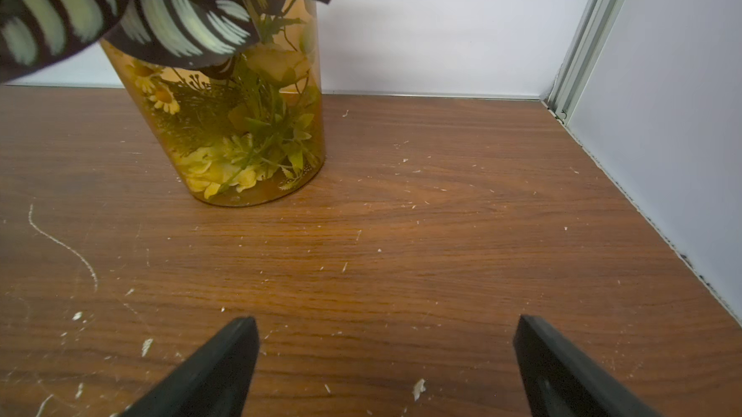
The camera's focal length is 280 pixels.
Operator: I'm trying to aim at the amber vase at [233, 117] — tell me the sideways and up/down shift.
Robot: left by 11.4 centimetres, up by 2.7 centimetres
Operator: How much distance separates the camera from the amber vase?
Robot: ~21.9 centimetres
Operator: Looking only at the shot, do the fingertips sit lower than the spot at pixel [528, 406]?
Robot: no
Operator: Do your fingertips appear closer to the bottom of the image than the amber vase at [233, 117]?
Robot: yes
